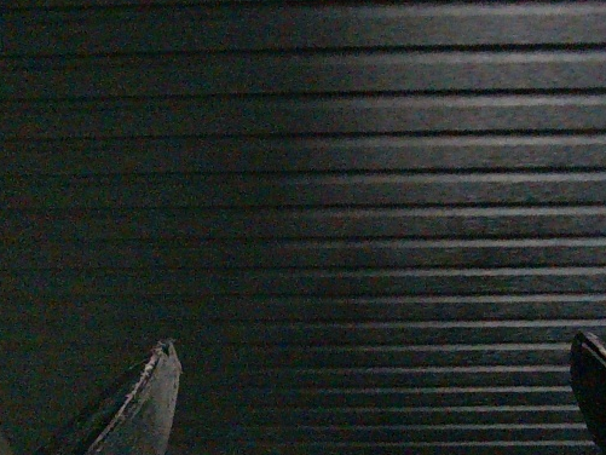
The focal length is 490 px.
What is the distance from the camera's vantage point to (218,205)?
292mm

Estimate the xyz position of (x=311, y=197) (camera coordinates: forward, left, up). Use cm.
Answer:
(28.7, -0.5, 1.8)

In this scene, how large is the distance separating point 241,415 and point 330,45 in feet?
0.93

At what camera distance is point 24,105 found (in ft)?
0.89

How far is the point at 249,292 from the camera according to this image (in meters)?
0.32

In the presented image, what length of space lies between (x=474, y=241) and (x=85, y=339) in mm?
274

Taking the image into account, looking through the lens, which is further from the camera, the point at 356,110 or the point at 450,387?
the point at 450,387

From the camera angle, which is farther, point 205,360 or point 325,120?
point 205,360

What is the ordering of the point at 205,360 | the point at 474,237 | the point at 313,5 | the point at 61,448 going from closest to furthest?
the point at 61,448, the point at 313,5, the point at 474,237, the point at 205,360

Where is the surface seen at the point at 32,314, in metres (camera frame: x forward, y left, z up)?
(0.340, 0.185, -0.059)

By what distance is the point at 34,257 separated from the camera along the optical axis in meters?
0.32

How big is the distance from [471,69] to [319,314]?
0.585ft

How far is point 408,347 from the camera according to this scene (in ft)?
1.12

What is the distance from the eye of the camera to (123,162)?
11.15 inches

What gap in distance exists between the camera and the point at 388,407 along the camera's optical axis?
0.37 meters

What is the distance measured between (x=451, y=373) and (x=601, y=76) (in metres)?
0.22

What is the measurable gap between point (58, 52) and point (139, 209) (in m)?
0.09

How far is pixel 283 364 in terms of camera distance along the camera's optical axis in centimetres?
35.3

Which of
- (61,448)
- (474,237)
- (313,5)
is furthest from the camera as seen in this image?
(474,237)

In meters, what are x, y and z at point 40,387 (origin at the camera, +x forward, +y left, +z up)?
(0.371, 0.197, -0.121)

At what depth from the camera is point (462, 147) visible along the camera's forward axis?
268 mm

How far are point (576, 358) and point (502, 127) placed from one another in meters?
0.20
